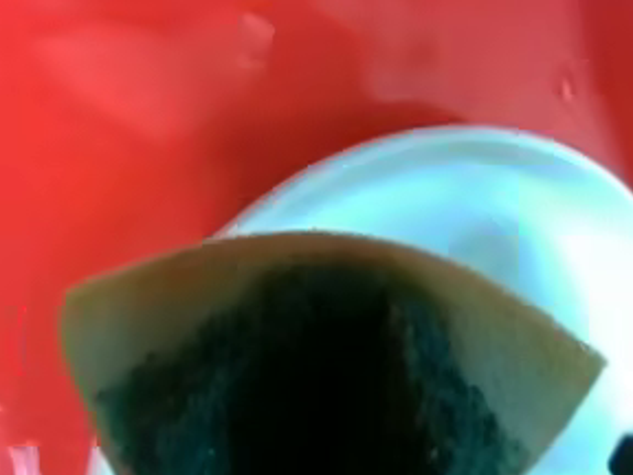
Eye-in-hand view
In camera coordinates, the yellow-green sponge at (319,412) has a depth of 0.07 meters.
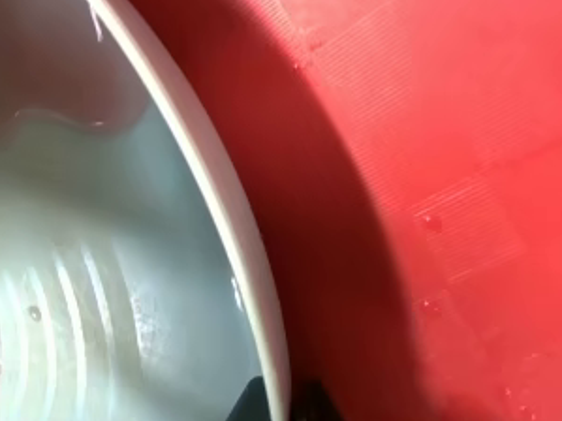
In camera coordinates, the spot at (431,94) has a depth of 0.08 meters.
